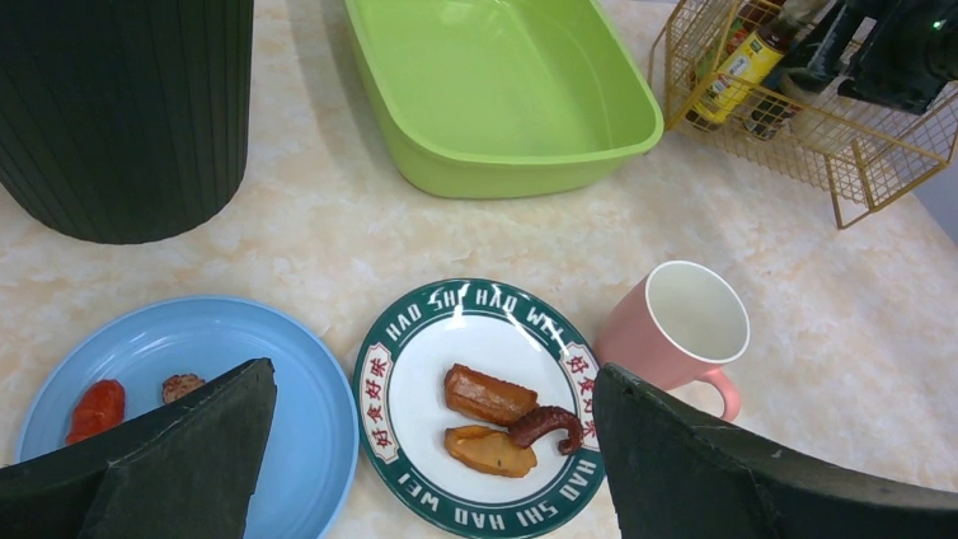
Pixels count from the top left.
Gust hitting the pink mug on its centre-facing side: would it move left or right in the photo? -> right
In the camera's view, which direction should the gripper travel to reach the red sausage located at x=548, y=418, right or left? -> right
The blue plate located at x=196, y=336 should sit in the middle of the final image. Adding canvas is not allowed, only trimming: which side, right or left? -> right
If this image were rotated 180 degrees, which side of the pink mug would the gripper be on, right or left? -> right
